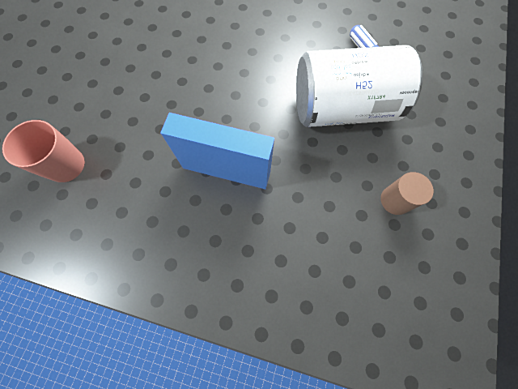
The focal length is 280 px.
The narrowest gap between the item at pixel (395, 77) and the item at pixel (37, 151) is 0.239 metres.
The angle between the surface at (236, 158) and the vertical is 0 deg.
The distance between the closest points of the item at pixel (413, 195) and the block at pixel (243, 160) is 0.121 metres.
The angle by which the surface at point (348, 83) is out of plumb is 59 deg.
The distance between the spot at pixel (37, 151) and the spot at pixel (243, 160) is 0.225 metres.
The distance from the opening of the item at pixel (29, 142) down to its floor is 0.048 metres.
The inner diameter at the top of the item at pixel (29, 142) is 0.046 metres.
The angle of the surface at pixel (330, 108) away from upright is 25 deg.
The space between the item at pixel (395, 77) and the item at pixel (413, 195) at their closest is 0.064 metres.
